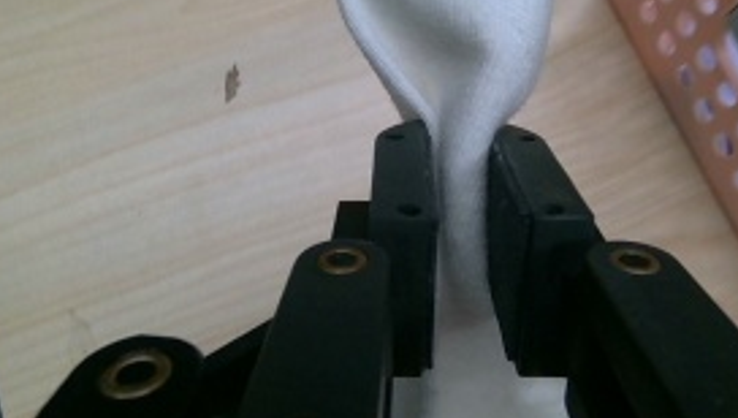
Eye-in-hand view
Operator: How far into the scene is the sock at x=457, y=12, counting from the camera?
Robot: ~10.8 cm
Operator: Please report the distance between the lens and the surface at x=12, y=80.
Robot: ~24.2 cm
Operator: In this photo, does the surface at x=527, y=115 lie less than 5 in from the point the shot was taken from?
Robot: nope
